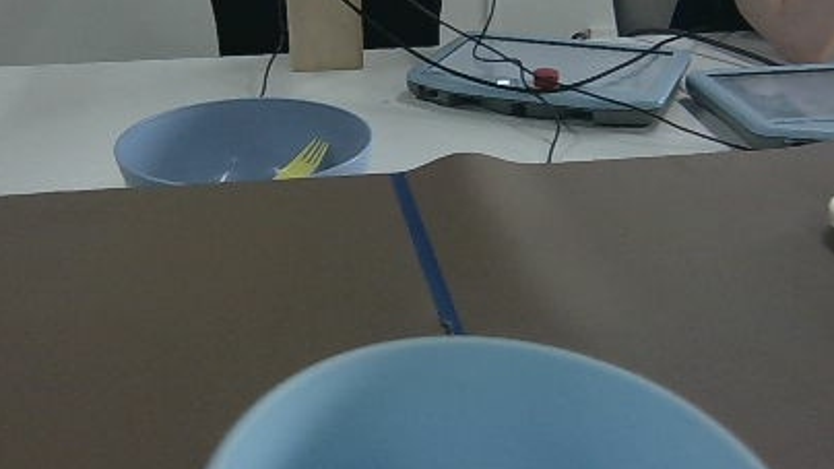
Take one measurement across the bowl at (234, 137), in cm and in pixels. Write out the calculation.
True span ~ 19.5 cm
Opposite edges: (114, 147), (369, 133)
Apparent span = sqrt((369 - 114)**2 + (147 - 133)**2) = 255 px
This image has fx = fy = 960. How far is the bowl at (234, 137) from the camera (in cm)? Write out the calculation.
Distance from the camera = focal length * true span / apparent span = 960 * 19.5 / 255 = 73.4 cm
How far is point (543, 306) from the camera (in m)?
0.491
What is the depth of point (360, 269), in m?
0.530
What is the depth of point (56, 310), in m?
0.494
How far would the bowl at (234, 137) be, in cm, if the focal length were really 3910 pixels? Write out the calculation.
Distance from the camera = focal length * true span / apparent span = 3910 * 19.5 / 255 = 299.0 cm
